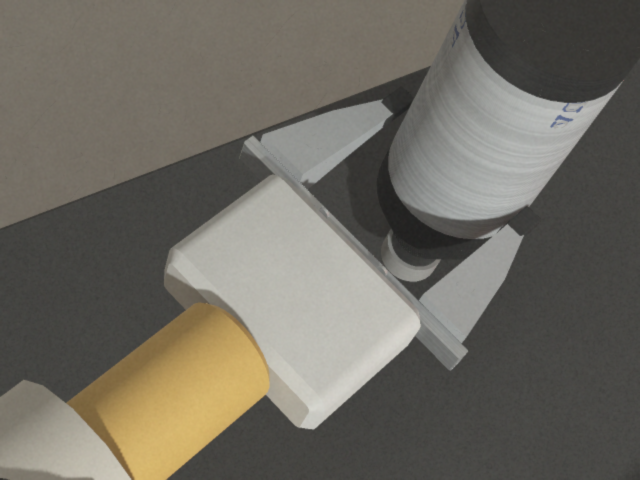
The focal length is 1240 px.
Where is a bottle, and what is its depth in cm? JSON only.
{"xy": [497, 120], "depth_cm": 48.2}
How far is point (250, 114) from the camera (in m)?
1.510
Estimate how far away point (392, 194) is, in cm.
56.5
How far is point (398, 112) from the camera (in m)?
0.554
